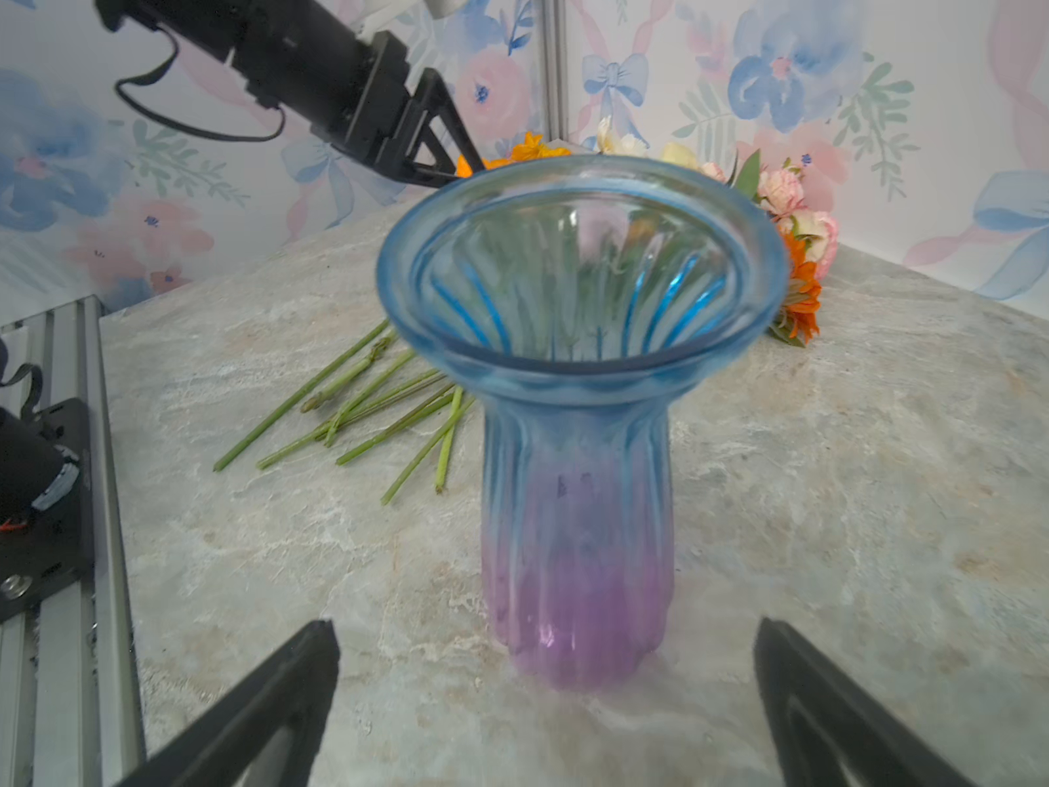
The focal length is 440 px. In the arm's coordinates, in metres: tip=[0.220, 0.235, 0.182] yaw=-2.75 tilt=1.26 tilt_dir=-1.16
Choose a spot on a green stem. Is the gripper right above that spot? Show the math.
Green stem: pixel (311, 383)
Where the gripper would land: (559, 771)
Offset right in the picture ~ -0.223 m
Offset up in the picture ~ 0.266 m
Picture right, in the arm's axes = (cos(yaw), sin(yaw)) = (cos(-2.75), sin(-2.75)) = (-0.924, -0.382)
Picture up, in the arm's axes = (-sin(yaw), cos(yaw)) = (0.382, -0.924)
Move = offset right * picture right + offset up * picture up = -0.223 * (-0.924, -0.382) + 0.266 * (0.382, -0.924) = (0.308, -0.161) m
Goal = tip + move = (0.220, 0.235) + (0.308, -0.161) = (0.528, 0.074) m
Length of the move = sqrt(0.308**2 + (-0.161)**2) = 0.348 m
Lined up (within 0.02 m)? 0.348 >= 0.02, so no
